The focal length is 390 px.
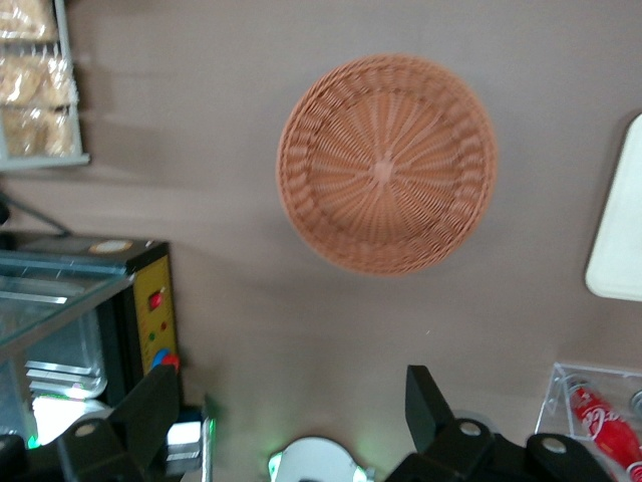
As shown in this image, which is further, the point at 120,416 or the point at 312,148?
the point at 312,148

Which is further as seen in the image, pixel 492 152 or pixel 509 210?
pixel 509 210

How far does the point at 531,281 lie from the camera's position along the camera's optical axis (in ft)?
1.941

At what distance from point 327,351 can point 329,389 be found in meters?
0.076

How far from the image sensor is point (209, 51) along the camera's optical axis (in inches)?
22.41

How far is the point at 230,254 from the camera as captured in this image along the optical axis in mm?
655

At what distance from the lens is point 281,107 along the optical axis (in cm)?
57.6

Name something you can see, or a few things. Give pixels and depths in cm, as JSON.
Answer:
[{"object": "basket", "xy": [386, 166], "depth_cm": 56.6}]

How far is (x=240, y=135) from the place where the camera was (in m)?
0.597

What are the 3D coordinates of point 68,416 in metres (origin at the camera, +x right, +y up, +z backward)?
(-0.420, -0.279, -0.636)

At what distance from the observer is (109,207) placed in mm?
664

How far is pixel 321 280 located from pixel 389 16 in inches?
15.62

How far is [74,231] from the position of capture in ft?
2.252

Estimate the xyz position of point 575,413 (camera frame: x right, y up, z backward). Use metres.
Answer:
(0.370, -0.245, -0.569)

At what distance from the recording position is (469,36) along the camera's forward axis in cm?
51.4

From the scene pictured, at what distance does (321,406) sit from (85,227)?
528 mm

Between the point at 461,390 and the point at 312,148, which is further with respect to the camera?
the point at 461,390

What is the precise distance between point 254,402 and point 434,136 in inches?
22.21
